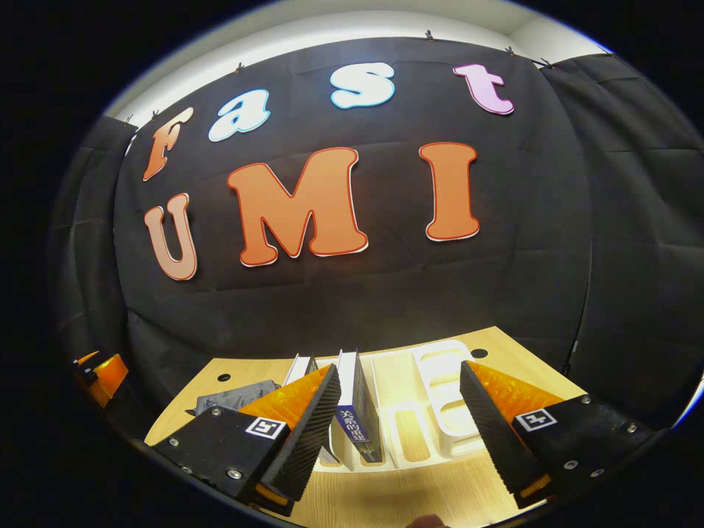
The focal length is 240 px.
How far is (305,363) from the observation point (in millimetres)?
319

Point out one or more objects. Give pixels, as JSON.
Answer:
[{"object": "white bookshelf", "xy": [433, 411]}]

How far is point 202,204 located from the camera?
0.544 metres

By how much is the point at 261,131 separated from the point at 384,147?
323 millimetres

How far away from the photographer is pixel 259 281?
1.996ft

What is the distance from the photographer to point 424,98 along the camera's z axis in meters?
0.443

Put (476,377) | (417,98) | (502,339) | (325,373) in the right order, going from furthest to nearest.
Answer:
(502,339), (417,98), (325,373), (476,377)

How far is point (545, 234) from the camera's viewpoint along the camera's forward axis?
509mm

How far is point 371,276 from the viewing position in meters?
0.591

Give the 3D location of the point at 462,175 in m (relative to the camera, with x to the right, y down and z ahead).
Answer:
(0.255, -0.245, 0.481)

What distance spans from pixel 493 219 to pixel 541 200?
18.6 cm

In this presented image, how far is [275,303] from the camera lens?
631 millimetres

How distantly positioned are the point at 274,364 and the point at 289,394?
2.312 feet

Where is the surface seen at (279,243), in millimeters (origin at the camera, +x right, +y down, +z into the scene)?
(-182, -57, 563)

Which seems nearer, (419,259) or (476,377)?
(476,377)

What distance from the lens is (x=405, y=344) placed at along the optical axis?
2.186 feet

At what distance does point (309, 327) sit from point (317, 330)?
0.025m

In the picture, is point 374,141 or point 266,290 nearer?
point 374,141
